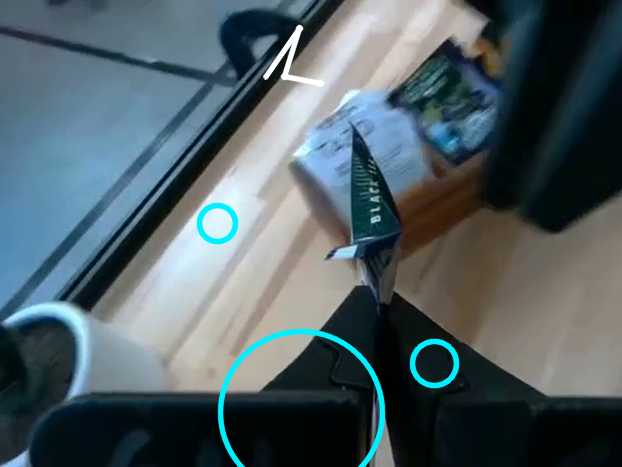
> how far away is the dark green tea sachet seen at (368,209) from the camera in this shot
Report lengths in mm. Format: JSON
{"estimate_mm": 95}
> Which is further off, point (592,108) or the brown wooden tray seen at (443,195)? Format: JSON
{"estimate": "brown wooden tray seen at (443,195)"}
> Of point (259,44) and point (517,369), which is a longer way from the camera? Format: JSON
{"estimate": "point (259,44)"}
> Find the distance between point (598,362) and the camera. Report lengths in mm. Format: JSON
{"estimate_mm": 216}
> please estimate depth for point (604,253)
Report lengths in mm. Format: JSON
{"estimate_mm": 246}
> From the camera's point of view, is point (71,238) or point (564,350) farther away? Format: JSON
{"estimate": "point (71,238)"}
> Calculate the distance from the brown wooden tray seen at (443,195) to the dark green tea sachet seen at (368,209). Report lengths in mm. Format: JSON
{"estimate_mm": 180}
